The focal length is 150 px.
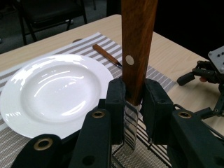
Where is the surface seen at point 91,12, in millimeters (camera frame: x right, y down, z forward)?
(-268, -943, 2007)

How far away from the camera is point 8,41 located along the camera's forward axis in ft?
5.027

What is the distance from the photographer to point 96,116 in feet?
0.228

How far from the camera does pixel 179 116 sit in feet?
0.220

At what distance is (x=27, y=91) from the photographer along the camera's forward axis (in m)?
0.308

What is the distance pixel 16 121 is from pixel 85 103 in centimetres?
11.9

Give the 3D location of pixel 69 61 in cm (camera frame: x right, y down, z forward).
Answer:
(-9.8, -5.3, 35.9)

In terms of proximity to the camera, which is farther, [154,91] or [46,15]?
[46,15]

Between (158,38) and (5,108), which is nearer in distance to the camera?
(5,108)

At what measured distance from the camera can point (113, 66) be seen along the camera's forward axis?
396mm

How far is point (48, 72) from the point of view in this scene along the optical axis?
0.346 metres

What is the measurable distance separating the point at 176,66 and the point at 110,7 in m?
1.338

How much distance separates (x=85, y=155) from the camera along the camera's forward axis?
1.94 inches

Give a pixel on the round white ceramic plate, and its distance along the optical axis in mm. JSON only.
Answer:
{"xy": [56, 90], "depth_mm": 331}

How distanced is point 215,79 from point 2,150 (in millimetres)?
410

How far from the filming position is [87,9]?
205.1 centimetres

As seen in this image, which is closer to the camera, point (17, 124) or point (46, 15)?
point (17, 124)

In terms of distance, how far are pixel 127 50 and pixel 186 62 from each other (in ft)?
1.334

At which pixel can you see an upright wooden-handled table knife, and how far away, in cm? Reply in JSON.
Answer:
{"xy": [136, 52], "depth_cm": 7.9}
